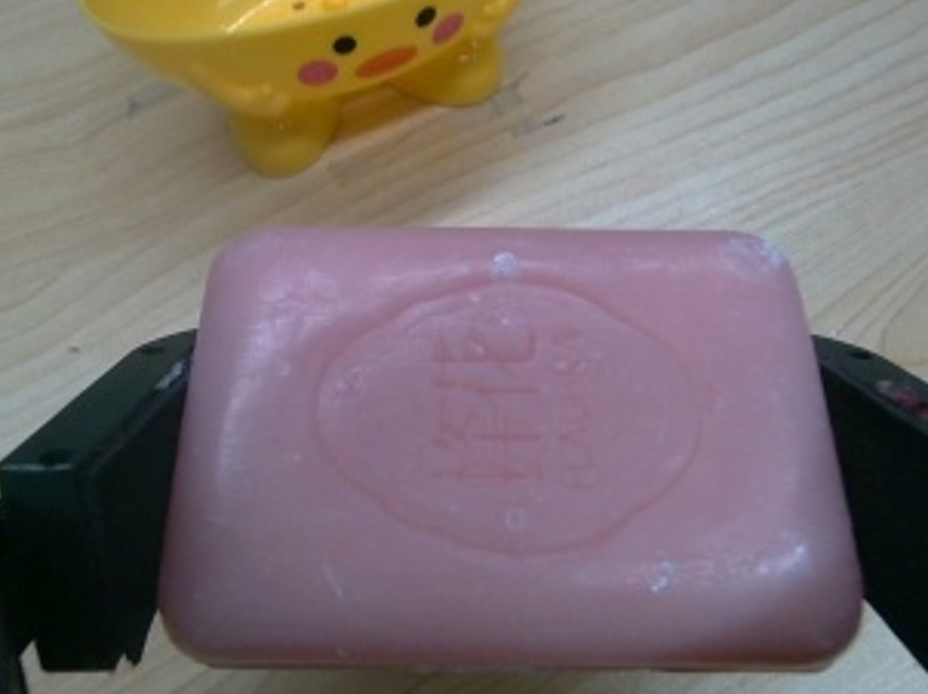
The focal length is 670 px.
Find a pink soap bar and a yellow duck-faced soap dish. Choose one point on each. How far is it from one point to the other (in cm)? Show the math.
Pink soap bar: pixel (499, 449), depth ~ 7.4 cm
Yellow duck-faced soap dish: pixel (305, 41), depth ~ 15.5 cm
Offset across the image ~ 8.8 cm
Depth offset = 15.5 - 7.4 = 8.1 cm
Distance = sqrt(offset across the image**2 + depth offset**2) = sqrt(8.8**2 + 8.1**2) = 12.0 cm
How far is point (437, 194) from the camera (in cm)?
19.8
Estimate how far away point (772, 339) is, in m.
0.080
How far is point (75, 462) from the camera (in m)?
0.062
